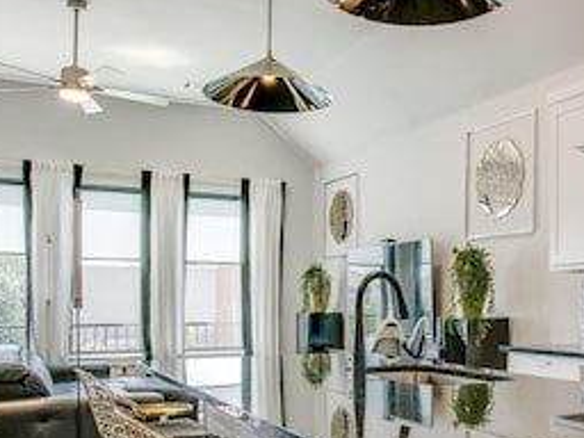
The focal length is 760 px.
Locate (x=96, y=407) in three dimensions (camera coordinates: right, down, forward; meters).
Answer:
(-0.70, 0.71, 2.96)

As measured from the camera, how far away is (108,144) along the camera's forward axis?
346 inches

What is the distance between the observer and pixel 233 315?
9051 millimetres

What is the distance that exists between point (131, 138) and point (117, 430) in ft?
21.8

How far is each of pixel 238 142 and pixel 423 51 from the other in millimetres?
3522

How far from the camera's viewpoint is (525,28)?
5.11m

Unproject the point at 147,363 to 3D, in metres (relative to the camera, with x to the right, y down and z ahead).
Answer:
(-0.63, 0.66, 3.55)

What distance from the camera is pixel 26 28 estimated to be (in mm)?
6901

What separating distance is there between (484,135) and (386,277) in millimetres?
3902

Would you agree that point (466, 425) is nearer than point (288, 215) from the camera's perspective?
Yes

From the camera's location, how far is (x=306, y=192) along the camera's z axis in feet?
30.9

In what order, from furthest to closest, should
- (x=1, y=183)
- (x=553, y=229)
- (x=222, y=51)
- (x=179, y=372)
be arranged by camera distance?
(x=1, y=183) → (x=222, y=51) → (x=553, y=229) → (x=179, y=372)

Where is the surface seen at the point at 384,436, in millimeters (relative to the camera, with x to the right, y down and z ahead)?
(190, 455, 1541)

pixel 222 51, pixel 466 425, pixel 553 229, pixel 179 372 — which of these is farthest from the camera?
pixel 222 51

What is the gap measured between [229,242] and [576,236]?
5.26 m

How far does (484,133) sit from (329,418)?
15.2 ft

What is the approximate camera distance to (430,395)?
2199 millimetres

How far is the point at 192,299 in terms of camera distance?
897 centimetres

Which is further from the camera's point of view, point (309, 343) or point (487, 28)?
point (309, 343)

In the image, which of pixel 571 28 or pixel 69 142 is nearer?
pixel 571 28

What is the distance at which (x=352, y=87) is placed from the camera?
7.22m

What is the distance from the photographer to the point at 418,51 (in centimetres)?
612

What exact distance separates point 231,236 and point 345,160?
64.3 inches
